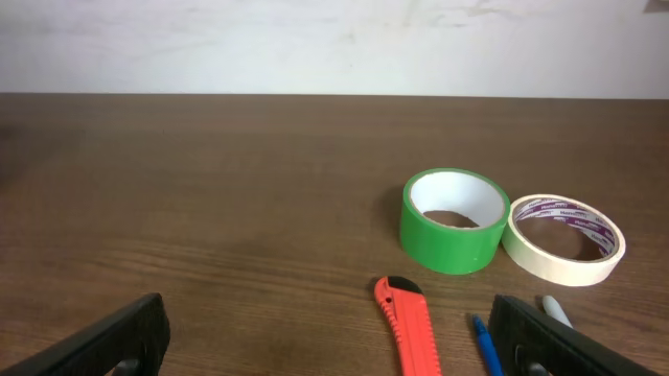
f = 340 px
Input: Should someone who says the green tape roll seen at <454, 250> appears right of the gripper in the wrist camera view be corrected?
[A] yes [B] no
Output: B
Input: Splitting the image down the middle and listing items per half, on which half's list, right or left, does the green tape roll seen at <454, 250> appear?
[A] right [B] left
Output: A
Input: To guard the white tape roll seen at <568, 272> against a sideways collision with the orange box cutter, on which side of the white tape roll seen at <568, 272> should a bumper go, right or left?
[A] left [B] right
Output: A
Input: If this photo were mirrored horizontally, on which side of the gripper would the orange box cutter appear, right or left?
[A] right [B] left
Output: B
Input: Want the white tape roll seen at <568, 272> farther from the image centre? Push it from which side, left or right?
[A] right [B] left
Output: B
